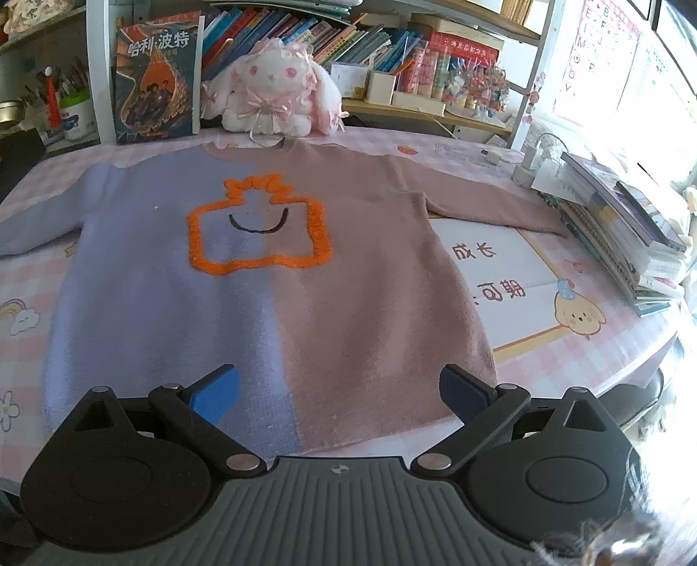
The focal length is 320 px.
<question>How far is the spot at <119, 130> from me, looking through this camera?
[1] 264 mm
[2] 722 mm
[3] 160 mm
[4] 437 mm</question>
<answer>4</answer>
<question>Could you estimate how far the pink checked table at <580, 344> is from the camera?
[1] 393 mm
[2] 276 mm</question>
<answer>2</answer>
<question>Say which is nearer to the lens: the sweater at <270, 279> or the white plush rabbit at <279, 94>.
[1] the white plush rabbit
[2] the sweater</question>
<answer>2</answer>
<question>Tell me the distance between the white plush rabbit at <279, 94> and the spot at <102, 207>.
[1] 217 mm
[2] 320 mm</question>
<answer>2</answer>
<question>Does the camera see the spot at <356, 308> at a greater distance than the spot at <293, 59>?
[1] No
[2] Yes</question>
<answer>1</answer>
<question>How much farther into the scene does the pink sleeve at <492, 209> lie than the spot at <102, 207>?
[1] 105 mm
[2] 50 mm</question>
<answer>1</answer>
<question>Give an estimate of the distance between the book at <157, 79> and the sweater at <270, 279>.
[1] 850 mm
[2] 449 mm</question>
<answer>2</answer>
